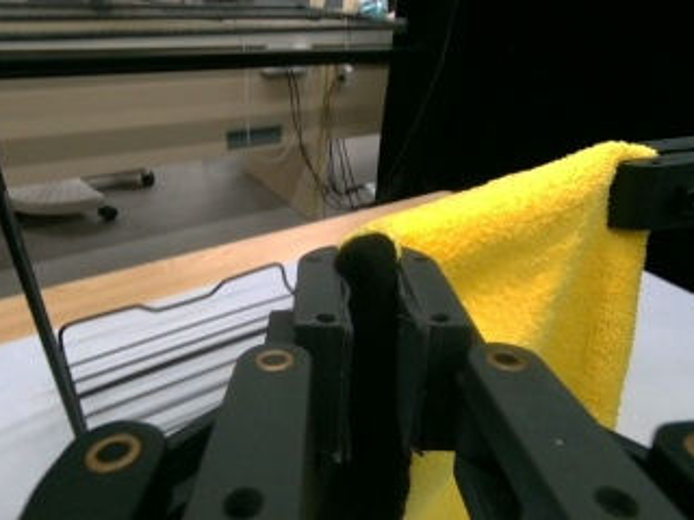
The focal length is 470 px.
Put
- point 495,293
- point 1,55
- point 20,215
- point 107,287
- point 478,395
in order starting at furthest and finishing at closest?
point 20,215 → point 1,55 → point 107,287 → point 495,293 → point 478,395

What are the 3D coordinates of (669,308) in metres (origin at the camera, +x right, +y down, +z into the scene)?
(0.355, 0.054, 0.542)

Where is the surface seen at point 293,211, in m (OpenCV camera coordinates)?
(-0.226, -0.204, 1.962)

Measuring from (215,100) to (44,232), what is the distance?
2.578 ft

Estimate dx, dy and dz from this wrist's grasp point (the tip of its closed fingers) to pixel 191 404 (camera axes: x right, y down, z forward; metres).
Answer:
(-0.120, 0.102, 0.236)

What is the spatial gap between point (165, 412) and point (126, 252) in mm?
1373

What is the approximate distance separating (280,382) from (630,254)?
160 mm

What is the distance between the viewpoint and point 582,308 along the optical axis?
0.17 metres

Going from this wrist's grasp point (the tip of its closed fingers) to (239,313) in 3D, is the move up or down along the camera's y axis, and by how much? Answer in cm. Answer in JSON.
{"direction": "down", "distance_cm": 4.4}

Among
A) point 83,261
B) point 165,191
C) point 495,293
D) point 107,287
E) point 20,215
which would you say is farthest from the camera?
point 165,191

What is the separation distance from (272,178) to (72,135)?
956 millimetres

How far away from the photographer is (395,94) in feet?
5.20

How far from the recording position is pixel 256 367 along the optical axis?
0.07 metres

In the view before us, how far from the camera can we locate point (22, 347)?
374 millimetres

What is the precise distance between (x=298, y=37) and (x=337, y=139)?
0.41 m

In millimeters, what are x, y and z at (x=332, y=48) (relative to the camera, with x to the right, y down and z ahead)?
(-40, -568, 1261)

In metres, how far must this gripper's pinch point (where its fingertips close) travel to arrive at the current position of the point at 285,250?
0.47

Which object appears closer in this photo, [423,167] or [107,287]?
[107,287]

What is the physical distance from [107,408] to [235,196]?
175.4 centimetres

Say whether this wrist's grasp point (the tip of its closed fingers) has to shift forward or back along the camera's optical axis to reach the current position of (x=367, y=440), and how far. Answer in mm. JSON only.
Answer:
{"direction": "back", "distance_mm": 25}

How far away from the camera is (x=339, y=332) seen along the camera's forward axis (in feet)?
0.25

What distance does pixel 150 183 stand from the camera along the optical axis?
6.612 ft

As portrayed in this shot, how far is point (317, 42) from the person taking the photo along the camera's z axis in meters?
1.56

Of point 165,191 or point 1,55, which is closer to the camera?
point 1,55

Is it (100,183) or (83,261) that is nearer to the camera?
(83,261)

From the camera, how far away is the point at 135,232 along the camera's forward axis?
166.9 centimetres

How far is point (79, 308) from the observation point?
44.6 cm
